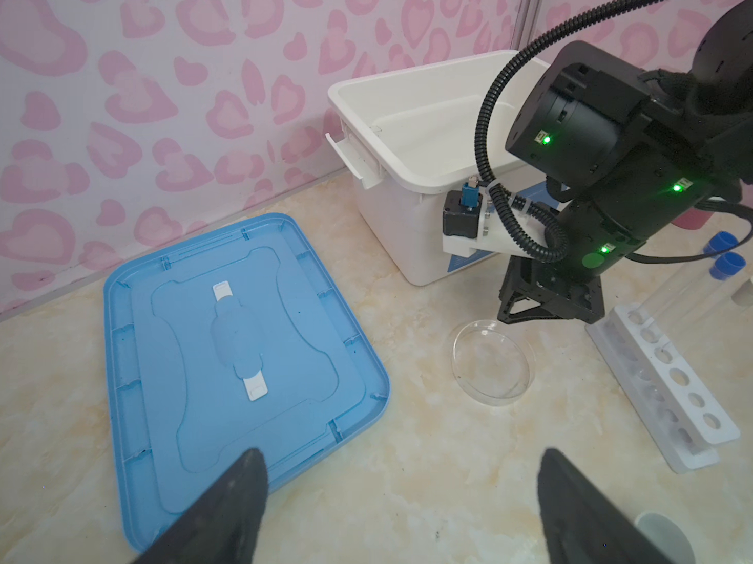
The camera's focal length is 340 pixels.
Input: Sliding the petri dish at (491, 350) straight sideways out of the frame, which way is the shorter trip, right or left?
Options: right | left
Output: right
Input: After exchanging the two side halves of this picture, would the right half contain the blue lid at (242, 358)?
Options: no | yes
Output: yes
